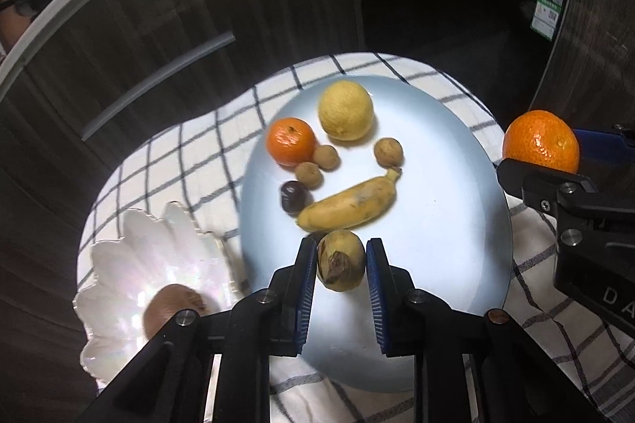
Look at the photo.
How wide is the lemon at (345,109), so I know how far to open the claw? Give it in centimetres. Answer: 5.1
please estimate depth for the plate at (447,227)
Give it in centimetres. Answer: 21.2
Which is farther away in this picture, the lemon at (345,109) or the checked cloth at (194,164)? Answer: checked cloth
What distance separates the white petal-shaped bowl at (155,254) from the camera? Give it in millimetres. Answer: 209
